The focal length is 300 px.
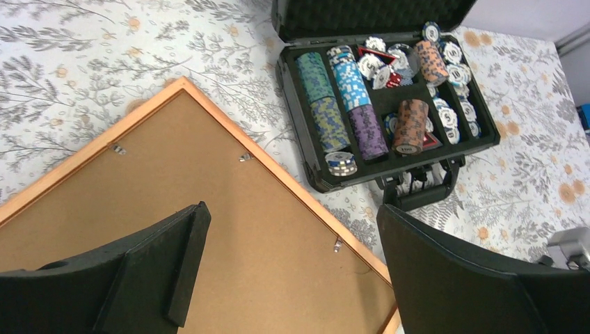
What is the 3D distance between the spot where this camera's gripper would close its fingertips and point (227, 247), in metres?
0.240

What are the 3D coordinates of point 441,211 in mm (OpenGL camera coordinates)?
(232, -66, -477)

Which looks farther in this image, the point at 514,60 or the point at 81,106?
the point at 514,60

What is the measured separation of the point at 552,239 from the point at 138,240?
30.6 cm

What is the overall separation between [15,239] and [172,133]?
19.4 cm

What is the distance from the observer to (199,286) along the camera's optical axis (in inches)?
13.46

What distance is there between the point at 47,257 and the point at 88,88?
206mm

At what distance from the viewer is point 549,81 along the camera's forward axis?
649 mm

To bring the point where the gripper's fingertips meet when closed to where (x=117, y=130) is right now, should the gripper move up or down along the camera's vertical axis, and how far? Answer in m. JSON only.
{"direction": "up", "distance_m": 0.066}

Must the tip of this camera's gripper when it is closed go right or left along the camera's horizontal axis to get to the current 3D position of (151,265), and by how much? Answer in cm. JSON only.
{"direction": "left", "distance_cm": 4.3}

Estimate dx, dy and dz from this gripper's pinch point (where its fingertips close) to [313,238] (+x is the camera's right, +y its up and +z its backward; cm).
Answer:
(2.4, -7.1, -24.6)

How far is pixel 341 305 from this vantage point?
38.2 cm

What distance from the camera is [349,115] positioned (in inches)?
16.16

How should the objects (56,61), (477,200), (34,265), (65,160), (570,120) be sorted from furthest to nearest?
(570,120)
(477,200)
(56,61)
(65,160)
(34,265)

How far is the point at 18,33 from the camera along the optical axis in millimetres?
371

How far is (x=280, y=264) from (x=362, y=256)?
111 millimetres

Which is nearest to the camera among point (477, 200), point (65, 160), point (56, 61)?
point (65, 160)

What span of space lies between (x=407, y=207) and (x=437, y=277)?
1.228 feet

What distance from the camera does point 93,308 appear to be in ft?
0.216

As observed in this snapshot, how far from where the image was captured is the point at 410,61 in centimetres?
47.2

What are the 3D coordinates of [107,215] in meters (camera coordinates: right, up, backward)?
(-0.214, -0.051, -0.336)

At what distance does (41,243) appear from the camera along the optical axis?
31.2 centimetres

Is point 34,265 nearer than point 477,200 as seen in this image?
Yes

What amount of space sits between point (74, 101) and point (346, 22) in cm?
38.0

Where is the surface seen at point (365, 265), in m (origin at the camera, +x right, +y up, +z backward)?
(0.094, -0.129, -0.405)

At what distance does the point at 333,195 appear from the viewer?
1.416ft
